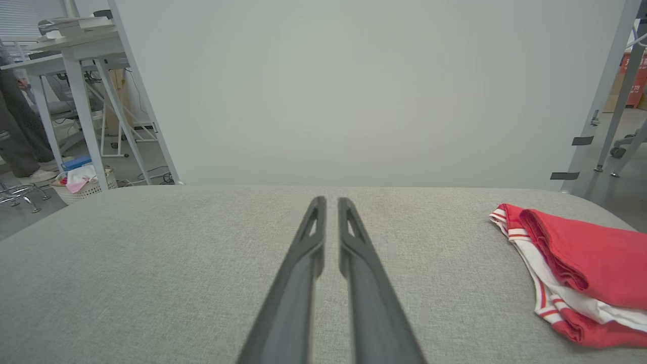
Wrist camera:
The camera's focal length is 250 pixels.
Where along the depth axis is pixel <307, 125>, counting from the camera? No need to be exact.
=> Estimated at 69 cm.
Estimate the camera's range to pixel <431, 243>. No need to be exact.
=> Around 31 cm.
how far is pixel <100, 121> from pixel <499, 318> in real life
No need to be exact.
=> roughly 352 cm
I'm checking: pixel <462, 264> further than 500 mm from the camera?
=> no
